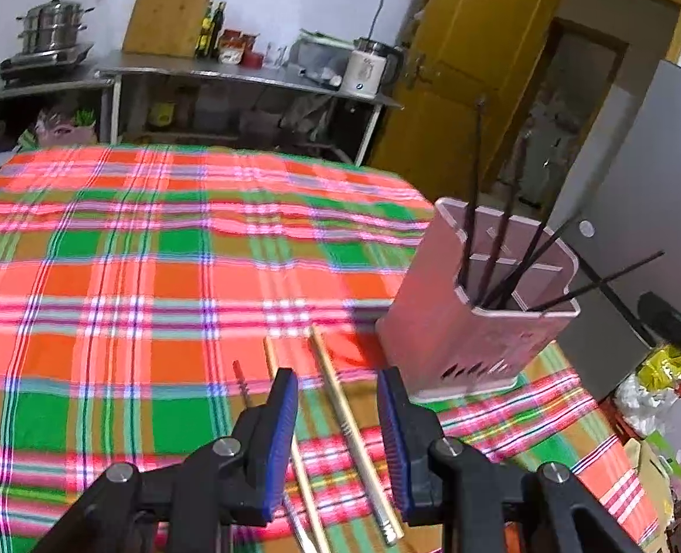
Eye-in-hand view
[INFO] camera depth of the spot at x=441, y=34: 127.6 centimetres.
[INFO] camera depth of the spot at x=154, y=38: 107.8 centimetres.
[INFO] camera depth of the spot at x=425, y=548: 18.4 centimetres.
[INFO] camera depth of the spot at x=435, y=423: 8.7 centimetres.
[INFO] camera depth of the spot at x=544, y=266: 29.0 centimetres.
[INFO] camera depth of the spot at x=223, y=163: 52.2 centimetres.
